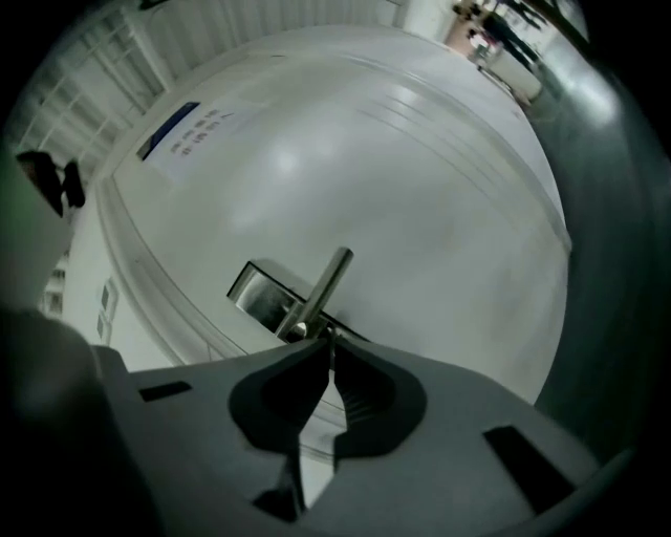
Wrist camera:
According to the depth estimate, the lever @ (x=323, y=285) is 6.9 inches from the camera.
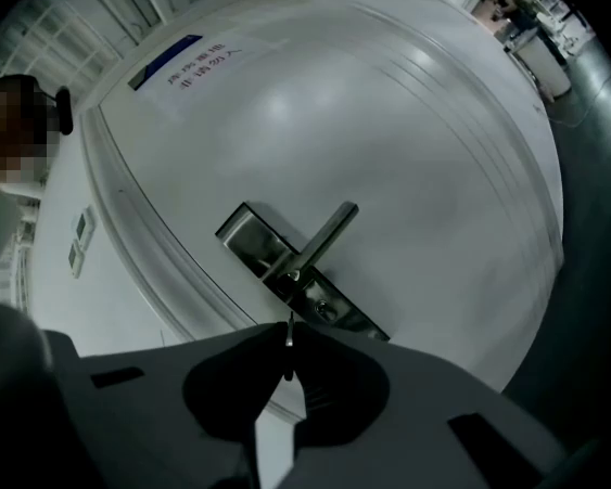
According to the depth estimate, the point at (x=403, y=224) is 9.9 inches from the camera.
